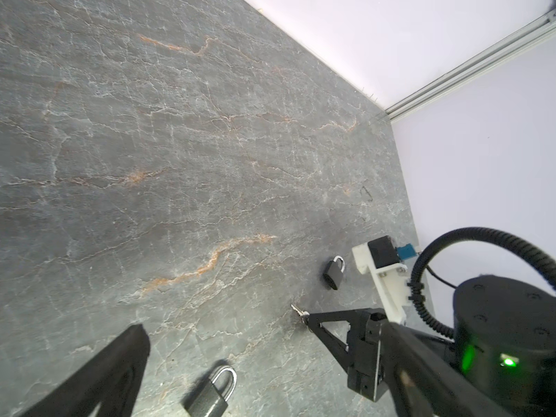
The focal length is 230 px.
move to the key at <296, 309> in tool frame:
right 5.4 centimetres, down 17.2 centimetres and forward 16.2 centimetres
